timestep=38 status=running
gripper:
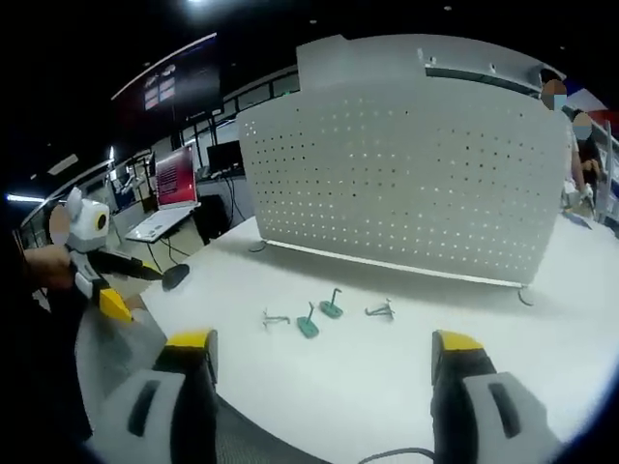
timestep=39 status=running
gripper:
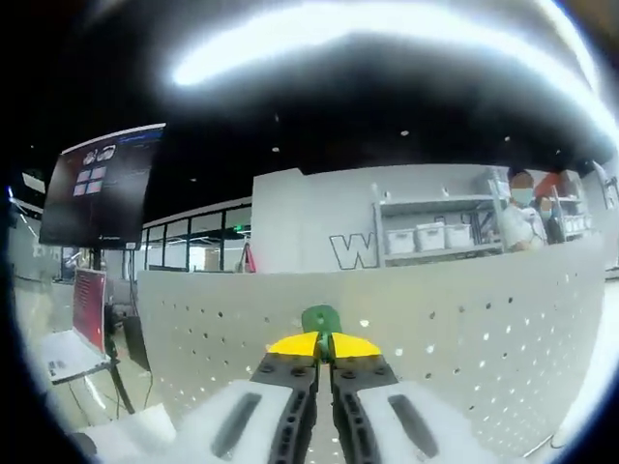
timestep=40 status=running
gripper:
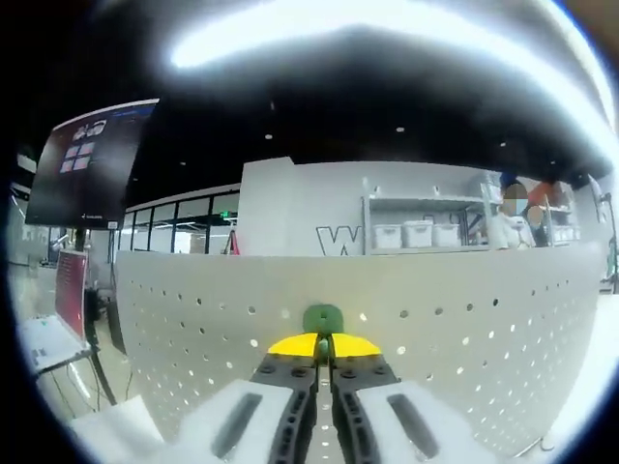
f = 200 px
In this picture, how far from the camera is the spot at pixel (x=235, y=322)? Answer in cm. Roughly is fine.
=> 13
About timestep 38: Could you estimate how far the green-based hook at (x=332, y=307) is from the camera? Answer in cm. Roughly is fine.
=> 33
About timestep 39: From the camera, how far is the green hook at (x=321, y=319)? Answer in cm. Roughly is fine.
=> 12
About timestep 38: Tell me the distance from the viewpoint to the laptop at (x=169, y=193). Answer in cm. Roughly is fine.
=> 71
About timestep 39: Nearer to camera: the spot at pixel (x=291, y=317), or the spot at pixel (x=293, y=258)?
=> spot at pixel (x=291, y=317)
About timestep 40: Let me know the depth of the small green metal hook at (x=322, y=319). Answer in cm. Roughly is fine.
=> 14
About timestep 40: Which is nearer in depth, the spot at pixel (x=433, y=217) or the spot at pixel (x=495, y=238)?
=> spot at pixel (x=495, y=238)
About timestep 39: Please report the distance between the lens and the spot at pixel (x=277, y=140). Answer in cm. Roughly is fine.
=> 229
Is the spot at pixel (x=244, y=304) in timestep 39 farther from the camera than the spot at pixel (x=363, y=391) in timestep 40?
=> yes
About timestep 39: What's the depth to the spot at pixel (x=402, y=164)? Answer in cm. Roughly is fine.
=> 271
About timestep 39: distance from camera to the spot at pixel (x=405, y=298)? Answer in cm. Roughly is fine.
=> 13
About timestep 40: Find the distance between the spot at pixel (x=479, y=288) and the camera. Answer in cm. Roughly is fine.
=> 11
